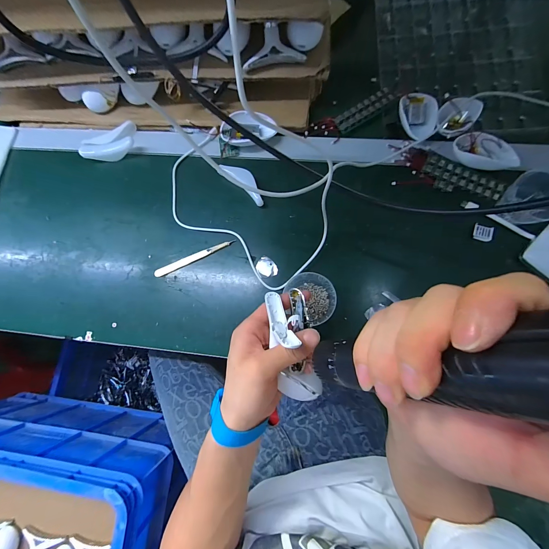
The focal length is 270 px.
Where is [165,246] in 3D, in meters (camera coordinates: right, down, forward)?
(-0.164, -0.042, 0.402)

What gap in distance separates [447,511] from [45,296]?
569mm

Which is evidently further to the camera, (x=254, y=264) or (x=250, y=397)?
(x=254, y=264)

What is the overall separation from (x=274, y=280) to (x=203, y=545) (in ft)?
0.996

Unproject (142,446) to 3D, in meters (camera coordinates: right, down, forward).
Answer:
(-0.283, 0.370, 0.571)

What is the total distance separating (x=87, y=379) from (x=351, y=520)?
88.1cm

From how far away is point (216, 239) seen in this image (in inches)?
15.66

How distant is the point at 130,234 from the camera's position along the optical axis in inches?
16.08

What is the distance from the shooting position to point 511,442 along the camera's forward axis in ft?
0.398

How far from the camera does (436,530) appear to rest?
0.828 feet

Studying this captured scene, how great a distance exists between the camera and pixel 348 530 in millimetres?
335

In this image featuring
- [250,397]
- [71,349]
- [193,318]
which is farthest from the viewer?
[71,349]

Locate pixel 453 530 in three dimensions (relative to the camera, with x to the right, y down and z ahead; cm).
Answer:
(16.4, 23.5, 24.3)

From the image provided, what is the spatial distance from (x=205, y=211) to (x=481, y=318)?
37.4 cm

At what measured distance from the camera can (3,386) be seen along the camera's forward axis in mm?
863

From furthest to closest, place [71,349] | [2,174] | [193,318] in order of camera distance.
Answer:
[71,349] → [2,174] → [193,318]

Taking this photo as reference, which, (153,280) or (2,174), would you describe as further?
(2,174)

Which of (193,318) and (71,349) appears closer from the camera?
(193,318)

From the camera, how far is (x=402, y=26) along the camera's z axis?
443 millimetres

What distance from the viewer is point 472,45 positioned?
426 mm

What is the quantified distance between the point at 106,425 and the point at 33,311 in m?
0.399

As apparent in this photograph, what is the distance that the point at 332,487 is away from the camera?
1.235ft

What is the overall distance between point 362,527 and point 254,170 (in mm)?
502
